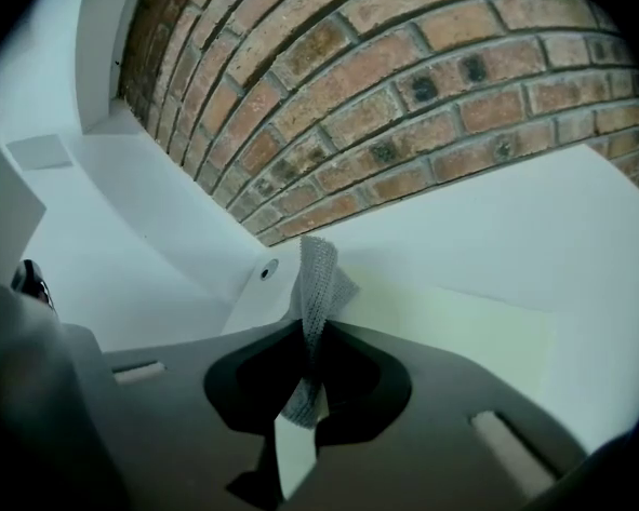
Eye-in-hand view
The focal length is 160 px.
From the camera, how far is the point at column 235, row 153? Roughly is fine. 269 millimeters.
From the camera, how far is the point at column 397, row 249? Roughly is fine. 220 millimeters.
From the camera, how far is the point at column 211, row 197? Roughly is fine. 393 millimeters.
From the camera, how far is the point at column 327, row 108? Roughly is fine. 177 millimeters.
